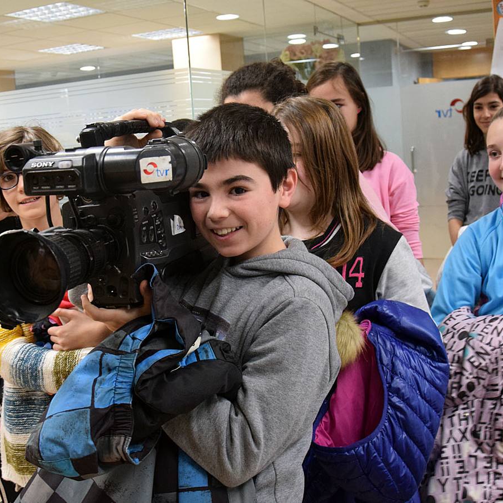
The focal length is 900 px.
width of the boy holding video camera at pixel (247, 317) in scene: 41 cm
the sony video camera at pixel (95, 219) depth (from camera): 143 cm
